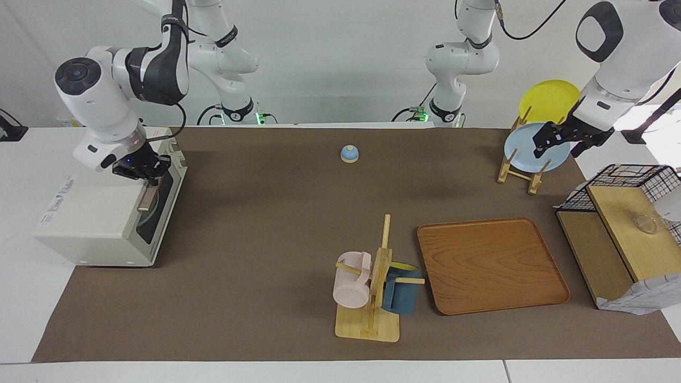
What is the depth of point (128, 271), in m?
0.90
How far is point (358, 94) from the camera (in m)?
1.89
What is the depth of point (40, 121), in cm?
191.0
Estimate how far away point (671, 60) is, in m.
0.51
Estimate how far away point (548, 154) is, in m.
1.06
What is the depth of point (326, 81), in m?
1.80
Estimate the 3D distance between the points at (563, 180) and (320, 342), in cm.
95.9
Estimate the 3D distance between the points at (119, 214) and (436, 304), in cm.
81.4
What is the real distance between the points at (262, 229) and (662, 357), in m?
1.09
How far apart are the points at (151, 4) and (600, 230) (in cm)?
131.6
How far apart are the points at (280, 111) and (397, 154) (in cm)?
102.2
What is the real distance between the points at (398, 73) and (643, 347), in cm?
147.2
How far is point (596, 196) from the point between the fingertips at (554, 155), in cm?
24.3
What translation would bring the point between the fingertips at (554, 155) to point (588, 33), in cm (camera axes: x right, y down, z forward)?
-6.2, -19.9, -18.9
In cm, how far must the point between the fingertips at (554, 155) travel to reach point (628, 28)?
30.7
